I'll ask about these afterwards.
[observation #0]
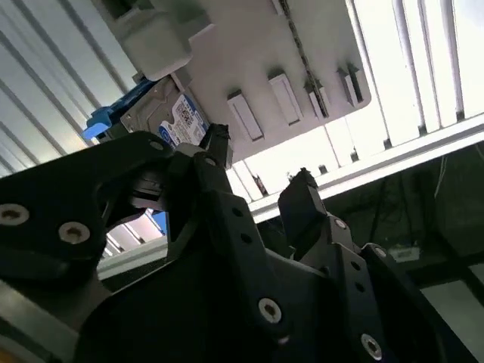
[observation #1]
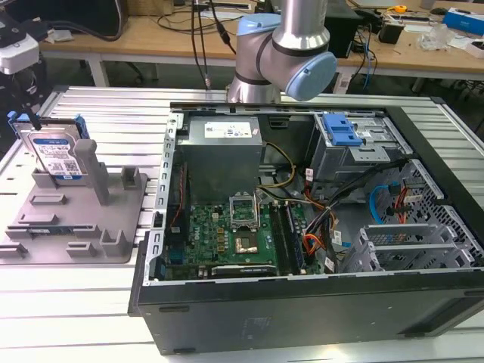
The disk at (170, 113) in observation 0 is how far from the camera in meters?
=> 0.244
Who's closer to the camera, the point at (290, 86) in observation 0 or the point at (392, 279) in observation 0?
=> point at (392, 279) in observation 0
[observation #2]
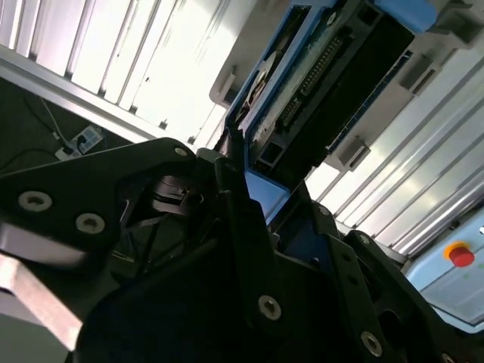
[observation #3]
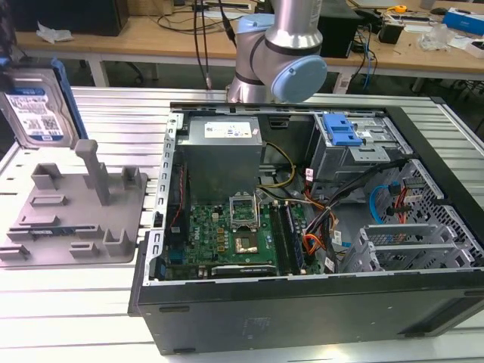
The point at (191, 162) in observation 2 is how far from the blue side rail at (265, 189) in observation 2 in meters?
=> 0.031
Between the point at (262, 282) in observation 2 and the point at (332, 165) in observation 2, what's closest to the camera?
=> point at (262, 282) in observation 2
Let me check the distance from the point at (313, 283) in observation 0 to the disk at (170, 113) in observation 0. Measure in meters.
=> 0.196
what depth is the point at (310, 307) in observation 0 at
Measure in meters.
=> 0.076
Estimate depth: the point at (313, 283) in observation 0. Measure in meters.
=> 0.085
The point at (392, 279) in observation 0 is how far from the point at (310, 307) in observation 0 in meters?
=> 0.043
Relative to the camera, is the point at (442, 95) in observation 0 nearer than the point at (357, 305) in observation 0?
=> No.
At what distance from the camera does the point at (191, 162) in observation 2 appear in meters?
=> 0.106
